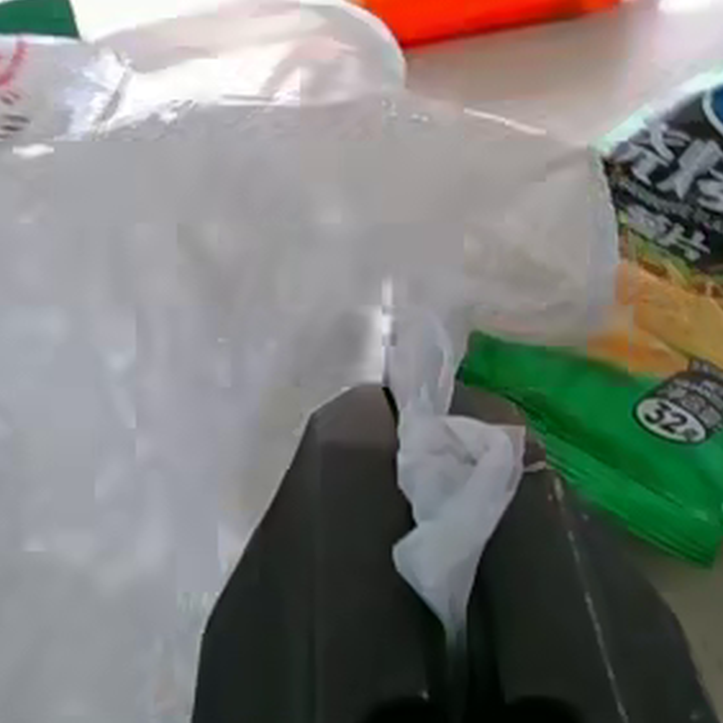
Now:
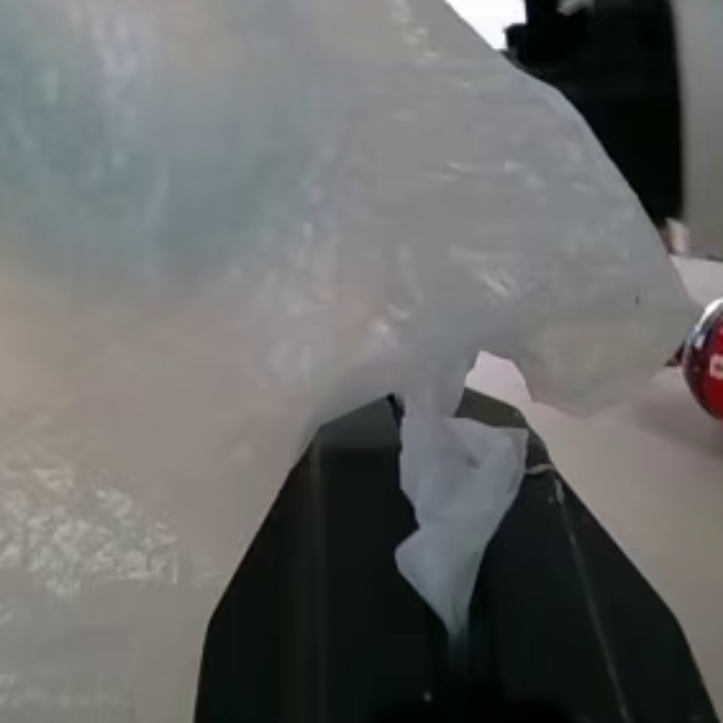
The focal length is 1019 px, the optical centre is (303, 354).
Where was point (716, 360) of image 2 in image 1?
out of view
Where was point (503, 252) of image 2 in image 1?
moved
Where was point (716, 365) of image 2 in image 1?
out of view
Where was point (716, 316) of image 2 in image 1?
out of view
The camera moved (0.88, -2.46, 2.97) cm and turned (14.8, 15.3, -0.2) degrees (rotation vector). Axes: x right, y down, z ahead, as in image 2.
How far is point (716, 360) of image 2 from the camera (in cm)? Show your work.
In image 1: out of view, so can't triangulate
Depth by eye: about 40.4 cm
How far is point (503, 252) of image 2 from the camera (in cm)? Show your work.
In image 1: it moved, so can't triangulate
Depth by eye: about 9.8 cm
